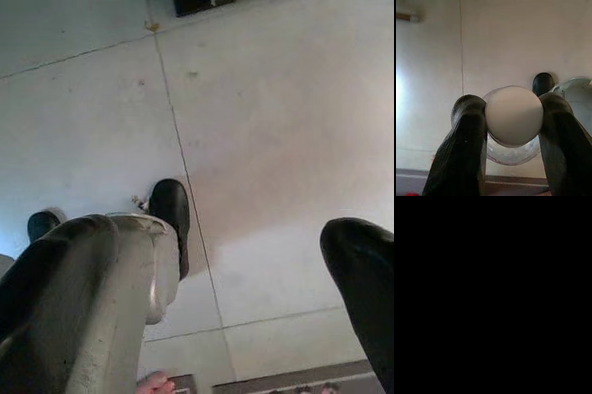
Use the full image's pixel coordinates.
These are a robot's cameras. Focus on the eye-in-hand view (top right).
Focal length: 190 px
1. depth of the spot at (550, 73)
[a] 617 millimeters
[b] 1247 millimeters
[a]
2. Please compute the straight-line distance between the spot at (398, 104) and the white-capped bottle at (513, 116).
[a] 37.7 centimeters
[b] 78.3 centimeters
[b]
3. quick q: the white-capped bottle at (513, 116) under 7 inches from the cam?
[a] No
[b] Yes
[b]
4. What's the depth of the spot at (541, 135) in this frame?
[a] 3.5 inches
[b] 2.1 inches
[a]
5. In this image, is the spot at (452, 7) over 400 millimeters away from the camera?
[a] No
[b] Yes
[b]
